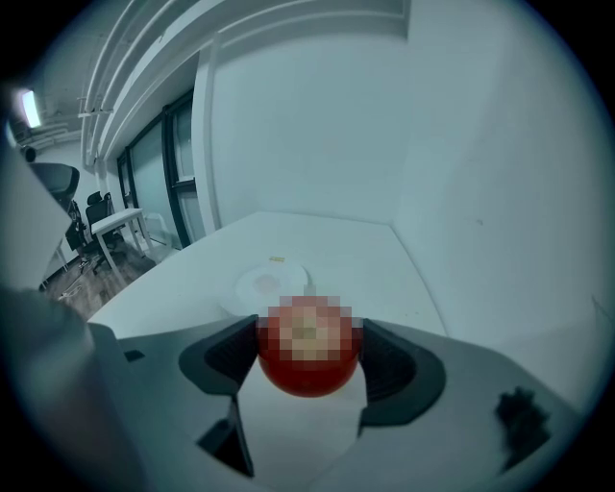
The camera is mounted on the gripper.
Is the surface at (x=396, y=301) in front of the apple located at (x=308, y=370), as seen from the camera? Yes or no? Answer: no
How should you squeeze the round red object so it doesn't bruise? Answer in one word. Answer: Gently
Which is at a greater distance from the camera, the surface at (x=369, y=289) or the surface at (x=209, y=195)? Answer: the surface at (x=209, y=195)
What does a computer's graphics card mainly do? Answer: It processes and renders the images shown on the screen.
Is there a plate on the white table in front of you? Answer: Yes, there is.
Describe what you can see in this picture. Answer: A gripper with dark jaws holds a round red object, partly pixelated, over a white table with a plate on it, with chairs and another table in the background at the left.
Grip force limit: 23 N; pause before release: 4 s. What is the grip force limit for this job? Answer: The grip force limit is 23 N.
